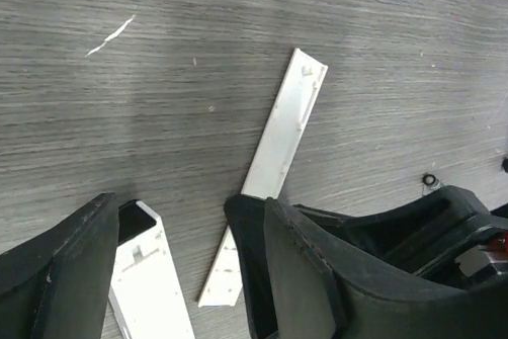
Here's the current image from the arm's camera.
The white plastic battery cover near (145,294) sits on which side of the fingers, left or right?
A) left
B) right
A)
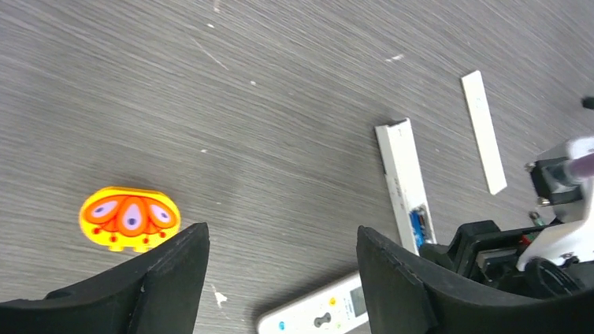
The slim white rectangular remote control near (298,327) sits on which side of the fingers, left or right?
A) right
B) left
A)
